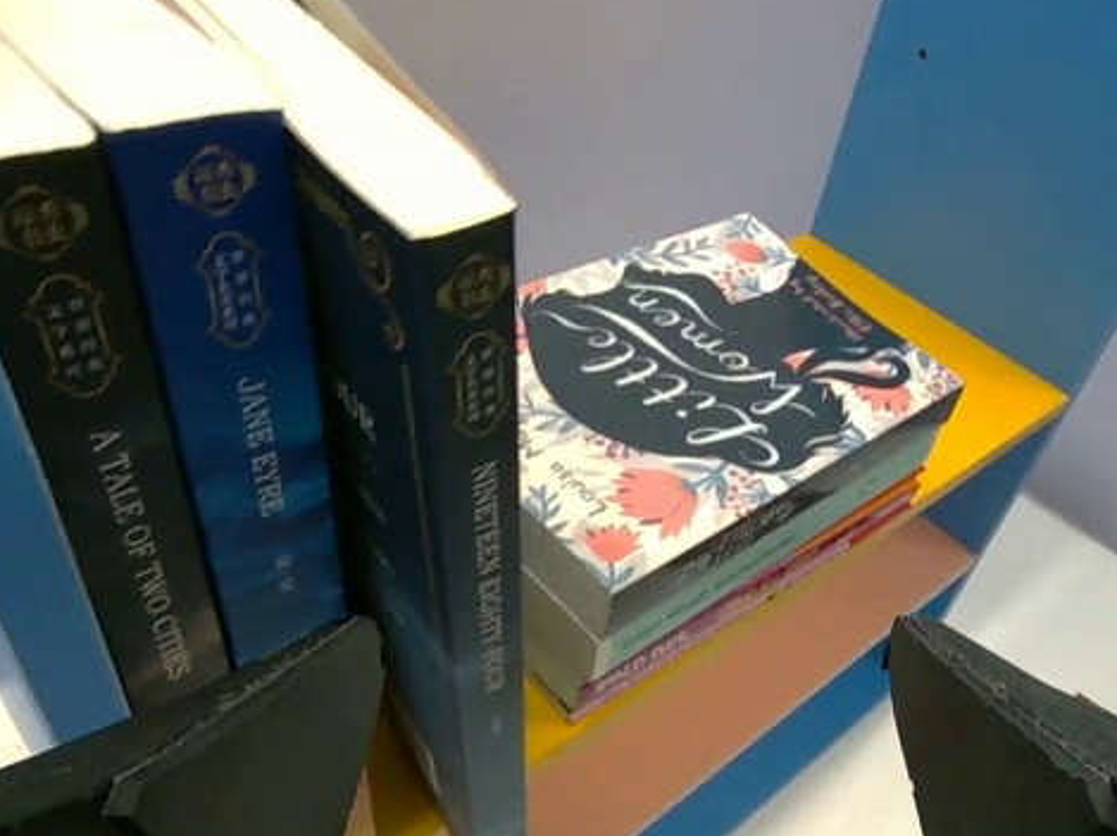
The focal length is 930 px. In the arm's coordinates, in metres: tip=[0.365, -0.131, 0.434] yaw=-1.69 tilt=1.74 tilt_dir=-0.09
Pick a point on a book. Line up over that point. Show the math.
Book: at (182, 113)
Spot straight below the gripper: below the picture
Offset right in the picture: about -0.068 m
Offset up in the picture: about 0.022 m
Picture right, in the arm's axes = (cos(yaw), sin(yaw)) = (cos(-1.69), sin(-1.69)) = (-0.119, -0.993)
Picture up, in the arm's axes = (-sin(yaw), cos(yaw)) = (0.993, -0.119)
Move = offset right * picture right + offset up * picture up = -0.068 * (-0.119, -0.993) + 0.022 * (0.993, -0.119) = (0.030, 0.065) m
New position = tip + move = (0.365, -0.131) + (0.030, 0.065) = (0.395, -0.066) m
Length of the move = sqrt(0.030^2 + 0.065^2) = 0.072 m
Lined up to begin with (within 0.02 m)? 0.072 >= 0.02, so no
